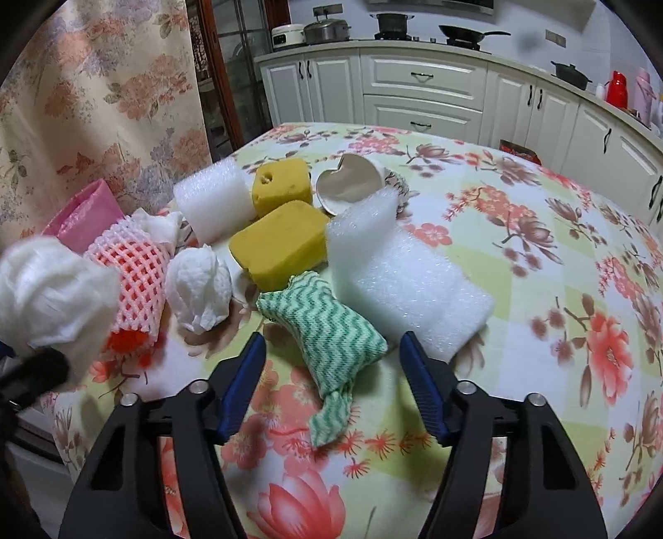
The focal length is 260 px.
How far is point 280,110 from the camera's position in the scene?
5.237 ft

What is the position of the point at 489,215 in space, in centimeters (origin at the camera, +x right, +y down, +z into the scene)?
(14.9, -5.5, 20.5)

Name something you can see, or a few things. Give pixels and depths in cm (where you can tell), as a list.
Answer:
- green-and-white zigzag cloth (332,328): 11.6 cm
- pink foam net (137,270)
- white tissue ball (199,286): 14.0 cm
- broken white shell (352,183): 18.2 cm

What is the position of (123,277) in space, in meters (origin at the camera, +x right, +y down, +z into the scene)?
(-0.147, 0.003, 0.134)

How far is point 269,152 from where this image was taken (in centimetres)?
34.5

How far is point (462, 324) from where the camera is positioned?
0.11 metres

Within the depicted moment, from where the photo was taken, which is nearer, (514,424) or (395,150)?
(514,424)

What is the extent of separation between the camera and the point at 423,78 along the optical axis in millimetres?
1056

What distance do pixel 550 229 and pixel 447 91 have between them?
4.491 ft

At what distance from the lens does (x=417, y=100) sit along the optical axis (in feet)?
3.87

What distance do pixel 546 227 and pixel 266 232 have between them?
265 millimetres

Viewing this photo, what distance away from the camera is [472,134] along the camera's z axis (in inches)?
46.23

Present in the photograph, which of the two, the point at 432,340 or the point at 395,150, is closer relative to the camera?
the point at 432,340

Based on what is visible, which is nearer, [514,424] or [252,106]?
[514,424]

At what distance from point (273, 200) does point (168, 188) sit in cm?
46.7

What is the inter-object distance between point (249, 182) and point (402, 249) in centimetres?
23.0

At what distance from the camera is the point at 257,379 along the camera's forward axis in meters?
0.10

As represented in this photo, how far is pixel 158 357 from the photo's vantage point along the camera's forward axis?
15.0 centimetres
